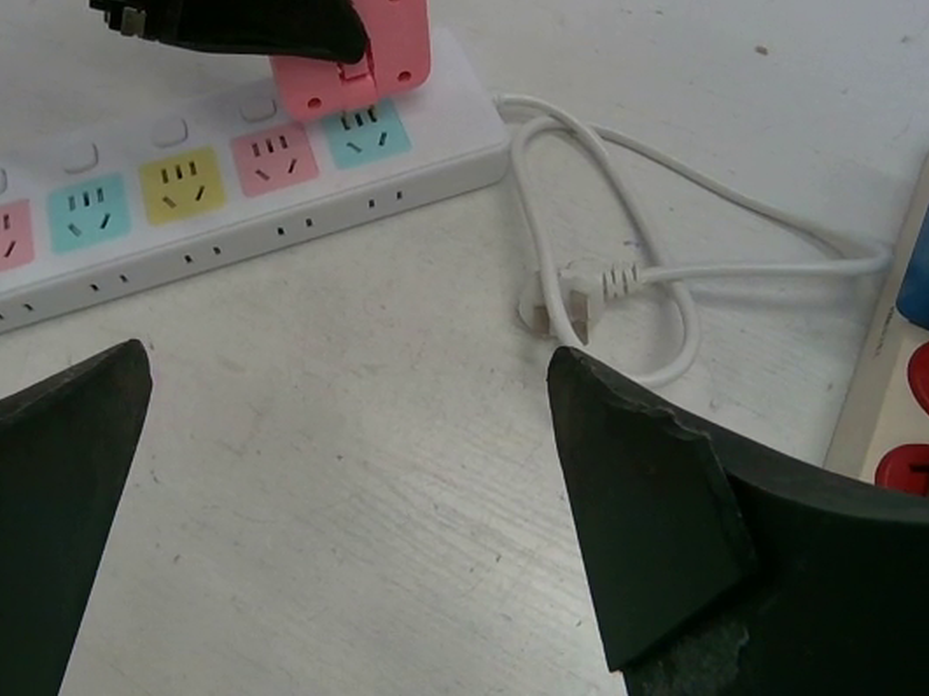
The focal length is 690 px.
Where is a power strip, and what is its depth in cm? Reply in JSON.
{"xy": [191, 242], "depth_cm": 29.0}
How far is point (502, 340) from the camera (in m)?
0.291
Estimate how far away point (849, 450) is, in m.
0.247
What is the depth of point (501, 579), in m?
0.250
